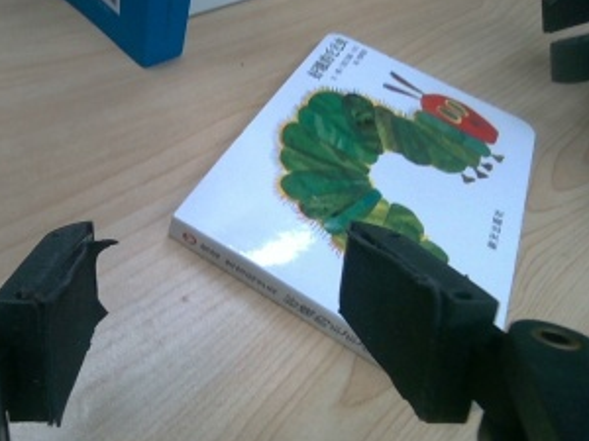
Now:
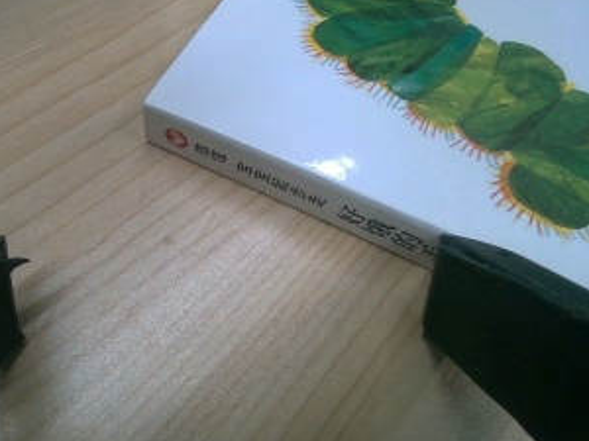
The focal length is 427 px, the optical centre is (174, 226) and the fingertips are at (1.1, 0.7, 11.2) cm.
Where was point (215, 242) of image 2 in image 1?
[212, 304]
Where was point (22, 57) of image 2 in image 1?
[92, 161]
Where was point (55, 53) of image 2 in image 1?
[115, 161]
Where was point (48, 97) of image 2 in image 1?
[109, 192]
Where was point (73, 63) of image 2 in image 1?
[127, 170]
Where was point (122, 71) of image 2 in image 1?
[159, 180]
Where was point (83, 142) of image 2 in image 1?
[131, 227]
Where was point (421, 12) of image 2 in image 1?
[347, 176]
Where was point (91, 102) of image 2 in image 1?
[138, 200]
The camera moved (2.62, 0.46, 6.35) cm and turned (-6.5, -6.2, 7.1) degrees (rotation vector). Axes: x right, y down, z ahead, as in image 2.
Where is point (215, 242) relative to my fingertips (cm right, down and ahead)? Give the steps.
Match in image 1: (212, 304)
Lens distortion: small
Corrected for the turn = (212, 304) rotated by (6.5, 6.2, -7.1) degrees = (265, 248)
Shift in x = 265 - 215 = 50 px
Pixels from centre = 265 - 174 = 91 px
Depth = (focal length * move right - pixels from centre * move ahead) / shift = (427 * 2.62 - 91 * 6.35) / 50 = (1118.74 - 577.85) / 50 = 540.89 / 50 = 10.8 cm
Right of the camera = (x - centre x) * depth / focal length = (215 - 174) * 10.8 / 427 = 1.0 cm
Down from the camera = (y - centre y) * depth / focal length = (242 - 226) * 10.8 / 427 = 0.4 cm
From the fingertips = (right, down, depth) - fingertips = (1.0, 0.4, 10.8) - (1.1, 0.7, 11.2) = (-0.1, -0.3, -0.4) cm
Between the fingers? yes
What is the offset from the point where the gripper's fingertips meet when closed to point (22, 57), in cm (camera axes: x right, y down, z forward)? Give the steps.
Match in image 1: (92, 161)
Lens distortion: small
Corrected for the turn = (92, 161) rotated by (6.5, 6.2, -7.1) degrees = (127, 120)
Shift in x = 127 - 22 = 105 px
Pixels from centre = 127 - 174 = -47 px
Depth = (focal length * move right - pixels from centre * move ahead) / shift = (427 * 2.62 - (-47) * 6.35) / 105 = (1118.74 - (-298.45)) / 105 = 1417.19 / 105 = 13.5 cm
Right of the camera = (x - centre x) * depth / focal length = (22 - 174) * 13.5 / 427 = -4.8 cm
Down from the camera = (y - centre y) * depth / focal length = (57 - 226) * 13.5 / 427 = -5.3 cm
From the fingertips = (right, down, depth) - fingertips = (-4.8, -5.3, 13.5) - (1.1, 0.7, 11.2) = (-5.9, -6.0, 2.3) cm
Between the fingers? no
